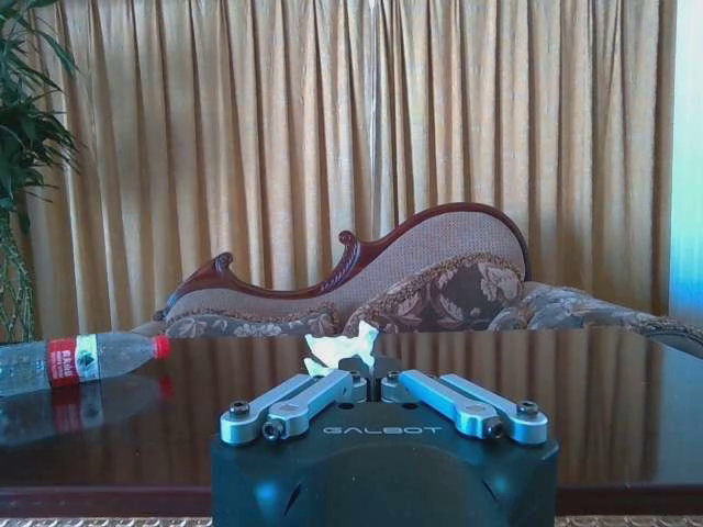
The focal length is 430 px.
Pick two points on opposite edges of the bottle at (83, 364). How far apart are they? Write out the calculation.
Actual size: about 5.9 cm
Edge pixels: (80, 337), (86, 381)
Size in pixels = sqrt((86 - 80)^2 + (381 - 337)^2) = 44 px
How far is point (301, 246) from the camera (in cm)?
246.8
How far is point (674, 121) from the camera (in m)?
1.954
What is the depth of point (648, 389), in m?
0.482
